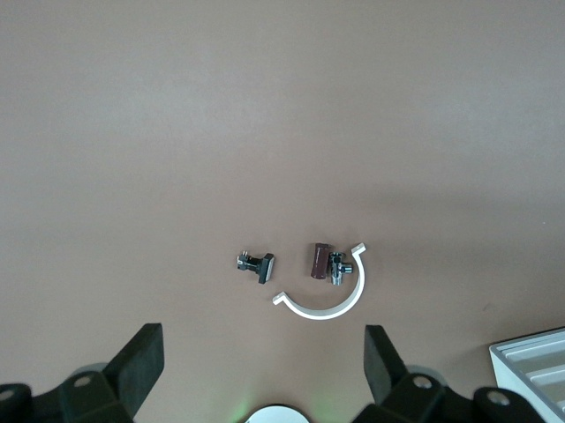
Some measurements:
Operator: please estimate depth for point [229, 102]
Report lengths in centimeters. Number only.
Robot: 59.0
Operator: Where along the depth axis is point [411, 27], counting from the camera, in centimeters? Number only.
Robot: 55.5
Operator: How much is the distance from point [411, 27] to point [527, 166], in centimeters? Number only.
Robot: 31.2
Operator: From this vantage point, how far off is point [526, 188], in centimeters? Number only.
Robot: 60.1
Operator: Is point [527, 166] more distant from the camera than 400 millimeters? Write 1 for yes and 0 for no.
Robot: 1
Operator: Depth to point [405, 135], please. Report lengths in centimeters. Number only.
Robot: 59.0
